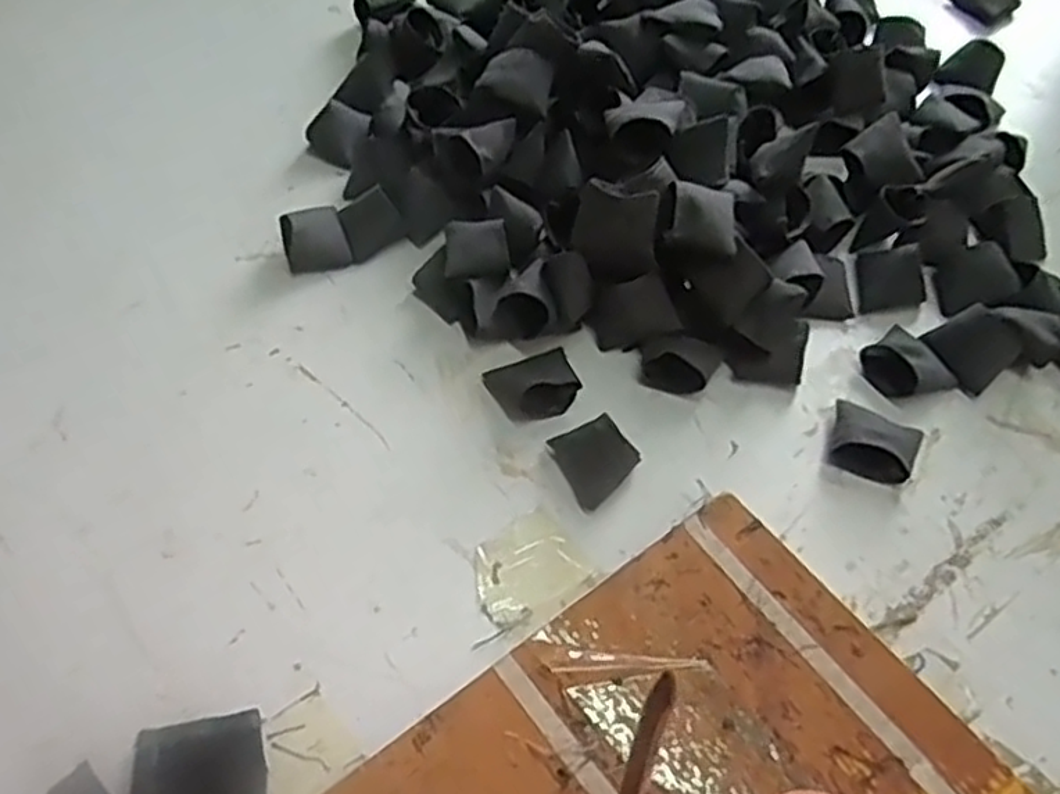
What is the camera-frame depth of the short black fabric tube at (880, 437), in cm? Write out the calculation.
Edges: (829, 429), (914, 463)
Actual size parallel to the image plane ≈ 4.5 cm
Size in pixels = sqrt((914 - 829)^2 + (463 - 429)^2) = 92 px
Focal length ≈ 880 px
Depth = focal length * actual size / size in pixels = 880 * 4.5 / 92 = 43.0 cm
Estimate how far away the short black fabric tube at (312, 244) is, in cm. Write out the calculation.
Edges: (283, 247), (346, 235)
Actual size parallel to the image plane ≈ 3.7 cm
Size in pixels = sqrt((346 - 283)^2 + (247 - 235)^2) = 64 px
Depth = focal length * actual size / size in pixels = 880 * 3.7 / 64 = 50.9 cm
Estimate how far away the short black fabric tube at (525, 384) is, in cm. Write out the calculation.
Edges: (496, 402), (576, 375)
Actual size parallel to the image plane ≈ 4.4 cm
Size in pixels = sqrt((576 - 496)^2 + (402 - 375)^2) = 84 px
Depth = focal length * actual size / size in pixels = 880 * 4.4 / 84 = 46.1 cm
